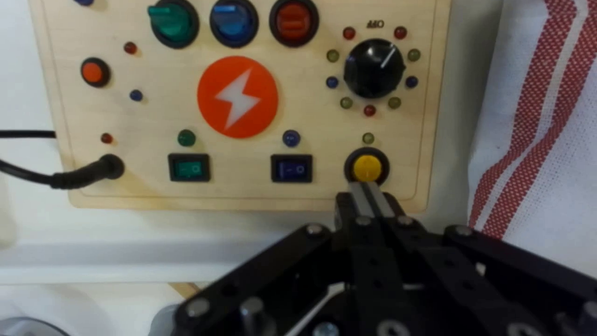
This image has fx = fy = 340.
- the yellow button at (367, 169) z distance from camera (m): 0.17
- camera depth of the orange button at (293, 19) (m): 0.15
